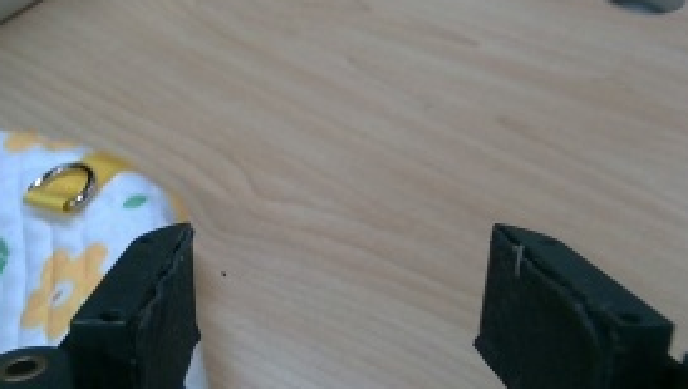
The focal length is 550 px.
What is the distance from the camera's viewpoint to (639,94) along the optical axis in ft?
0.975

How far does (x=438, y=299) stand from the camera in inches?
8.48

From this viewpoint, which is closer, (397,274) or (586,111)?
(397,274)

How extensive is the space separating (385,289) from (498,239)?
0.401 feet

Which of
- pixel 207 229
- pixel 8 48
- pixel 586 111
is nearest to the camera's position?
pixel 207 229

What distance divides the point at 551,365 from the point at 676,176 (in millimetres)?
215

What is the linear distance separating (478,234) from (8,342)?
0.591 feet

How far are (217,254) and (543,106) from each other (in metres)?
0.181

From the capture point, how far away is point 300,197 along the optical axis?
0.249 m

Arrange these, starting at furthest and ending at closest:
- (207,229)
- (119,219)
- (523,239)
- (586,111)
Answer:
(586,111), (207,229), (119,219), (523,239)

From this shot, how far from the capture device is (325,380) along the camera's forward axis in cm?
19.2

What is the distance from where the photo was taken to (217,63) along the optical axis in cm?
31.2

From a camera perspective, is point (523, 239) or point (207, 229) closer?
point (523, 239)

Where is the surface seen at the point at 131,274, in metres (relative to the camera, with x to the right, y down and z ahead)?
(-0.032, 0.012, 0.078)

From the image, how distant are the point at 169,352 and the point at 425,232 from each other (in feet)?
0.556

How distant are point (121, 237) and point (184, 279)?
0.246 feet

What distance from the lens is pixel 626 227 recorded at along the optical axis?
241 millimetres

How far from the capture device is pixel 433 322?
0.685ft

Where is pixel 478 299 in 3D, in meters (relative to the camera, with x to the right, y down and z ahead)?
(0.052, 0.041, 0.216)

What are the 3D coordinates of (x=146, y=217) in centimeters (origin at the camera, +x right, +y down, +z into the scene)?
(-6.0, 0.7, 16.0)

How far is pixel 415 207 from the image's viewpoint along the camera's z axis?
0.805 feet

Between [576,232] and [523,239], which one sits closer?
[523,239]

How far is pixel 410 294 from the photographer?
21.7 cm
